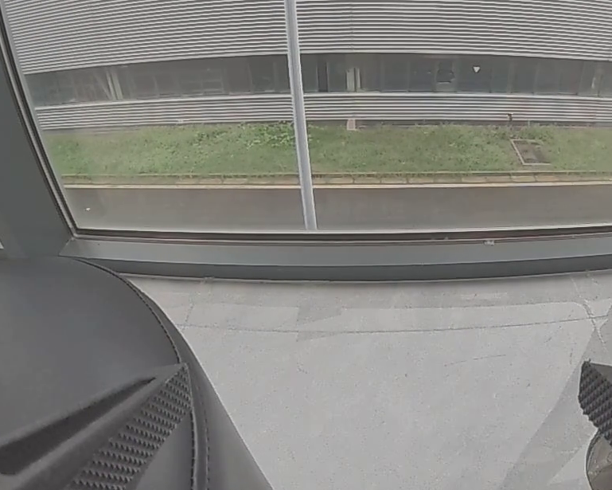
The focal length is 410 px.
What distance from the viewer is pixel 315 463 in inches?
23.25

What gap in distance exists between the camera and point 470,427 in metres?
0.59

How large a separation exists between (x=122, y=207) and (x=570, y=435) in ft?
3.21

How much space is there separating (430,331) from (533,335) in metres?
0.19

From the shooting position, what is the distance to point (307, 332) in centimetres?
76.9

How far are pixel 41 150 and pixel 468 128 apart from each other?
0.90 m

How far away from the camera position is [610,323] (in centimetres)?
67.0

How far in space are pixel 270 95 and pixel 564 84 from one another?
542mm

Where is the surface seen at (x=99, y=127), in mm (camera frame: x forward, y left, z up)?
(795, 432, 225)

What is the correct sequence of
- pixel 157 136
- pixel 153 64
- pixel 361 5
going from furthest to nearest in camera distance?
pixel 157 136 > pixel 153 64 > pixel 361 5

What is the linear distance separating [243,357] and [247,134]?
1.331ft

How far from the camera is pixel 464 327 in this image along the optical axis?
2.400 feet

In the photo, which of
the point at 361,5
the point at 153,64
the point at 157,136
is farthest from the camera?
the point at 157,136

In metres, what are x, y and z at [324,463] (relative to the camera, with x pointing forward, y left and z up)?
(0.588, -0.018, -0.322)

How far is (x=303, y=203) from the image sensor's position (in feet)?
2.77

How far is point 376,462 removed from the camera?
1.895 feet

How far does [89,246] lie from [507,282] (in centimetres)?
93.6

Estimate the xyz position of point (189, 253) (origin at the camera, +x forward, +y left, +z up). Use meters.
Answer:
(0.897, 0.252, -0.022)

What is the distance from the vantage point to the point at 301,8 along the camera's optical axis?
0.60 m

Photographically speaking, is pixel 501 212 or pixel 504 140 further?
pixel 501 212

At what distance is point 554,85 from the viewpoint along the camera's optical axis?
0.61 metres

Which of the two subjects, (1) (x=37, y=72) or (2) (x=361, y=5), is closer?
(2) (x=361, y=5)

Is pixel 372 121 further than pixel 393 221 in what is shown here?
No
